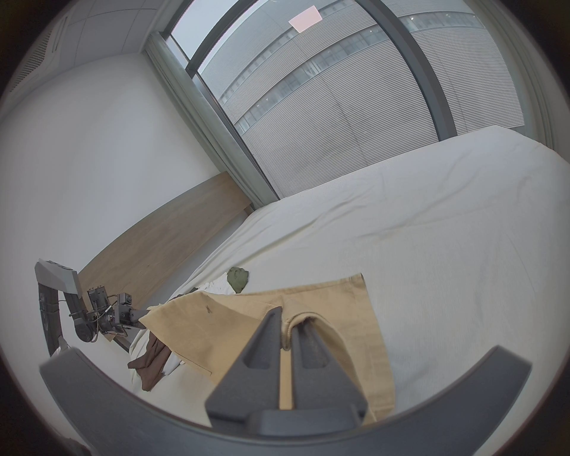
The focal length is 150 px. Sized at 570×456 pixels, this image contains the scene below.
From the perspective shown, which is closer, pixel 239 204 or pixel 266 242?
pixel 266 242

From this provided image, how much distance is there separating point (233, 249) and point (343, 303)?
0.705 meters

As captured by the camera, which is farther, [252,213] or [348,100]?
[252,213]

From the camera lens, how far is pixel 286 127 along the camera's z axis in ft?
3.346

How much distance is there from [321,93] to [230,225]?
1.200 meters

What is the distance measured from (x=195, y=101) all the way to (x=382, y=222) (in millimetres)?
1548

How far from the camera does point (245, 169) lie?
3.939ft

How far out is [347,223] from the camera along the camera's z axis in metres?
0.448

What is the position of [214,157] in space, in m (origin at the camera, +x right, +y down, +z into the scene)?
(-0.630, -0.642, 1.244)

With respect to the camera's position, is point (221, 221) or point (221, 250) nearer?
point (221, 250)

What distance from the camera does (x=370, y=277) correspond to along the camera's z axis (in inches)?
10.18

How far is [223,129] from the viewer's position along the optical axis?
3.474 ft

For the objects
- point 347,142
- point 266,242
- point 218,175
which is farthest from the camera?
point 218,175

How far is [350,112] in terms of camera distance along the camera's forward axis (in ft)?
2.576

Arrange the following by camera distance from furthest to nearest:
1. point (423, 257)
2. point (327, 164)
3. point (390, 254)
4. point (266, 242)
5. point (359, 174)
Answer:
point (327, 164) > point (359, 174) > point (266, 242) > point (390, 254) > point (423, 257)

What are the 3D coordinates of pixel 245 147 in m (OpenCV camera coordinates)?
(-0.336, -0.707, 1.227)

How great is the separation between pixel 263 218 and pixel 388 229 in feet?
2.668

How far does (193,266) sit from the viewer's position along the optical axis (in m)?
0.950

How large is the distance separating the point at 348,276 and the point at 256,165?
1236 mm

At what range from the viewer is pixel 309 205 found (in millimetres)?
770

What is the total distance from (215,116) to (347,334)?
4.915 ft

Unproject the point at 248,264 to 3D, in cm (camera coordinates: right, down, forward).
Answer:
(-14.5, 13.9, 59.5)

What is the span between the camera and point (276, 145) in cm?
113.3
